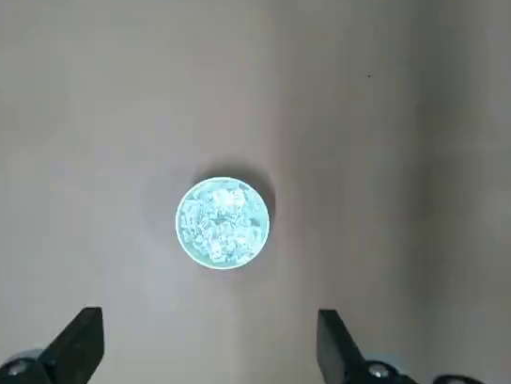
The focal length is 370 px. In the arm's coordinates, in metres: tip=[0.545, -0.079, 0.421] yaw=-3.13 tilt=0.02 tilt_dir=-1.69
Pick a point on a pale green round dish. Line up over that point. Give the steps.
Pale green round dish: at (223, 216)
Where the gripper would land: (229, 203)
Gap right in the image ~ -0.010 m
Gap up in the image ~ -0.021 m
Image right, in the arm's axes = (cos(yaw), sin(yaw)) = (cos(-3.13), sin(-3.13)) = (-1.000, -0.012)
Image up, in the arm's axes = (-sin(yaw), cos(yaw)) = (0.012, -1.000)
Move = gap right * image right + gap up * image up = -0.010 * (-1.000, -0.012) + (-0.021) * (0.012, -1.000) = (0.010, 0.021) m
Target = tip + move = (0.545, -0.079) + (0.010, 0.021) = (0.555, -0.058) m
Distance to move = sqrt(0.010**2 + 0.021**2) = 0.023 m
Lined up already (within 0.02 m)? 0.023 >= 0.02, so no
